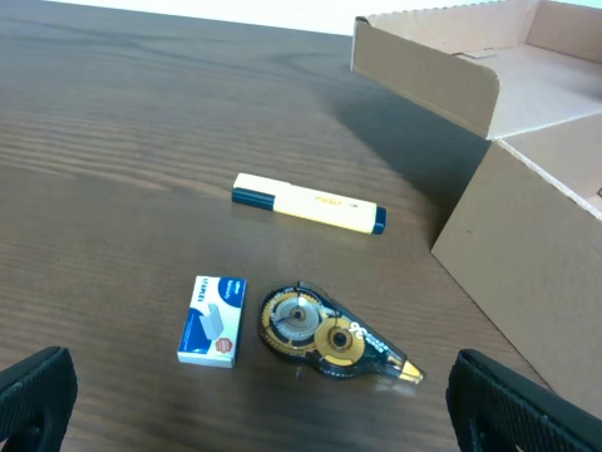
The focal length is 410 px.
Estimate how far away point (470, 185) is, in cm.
24.5
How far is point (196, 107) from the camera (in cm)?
40.7
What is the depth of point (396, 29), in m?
0.311
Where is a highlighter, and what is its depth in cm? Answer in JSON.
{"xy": [346, 212], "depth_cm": 30.1}
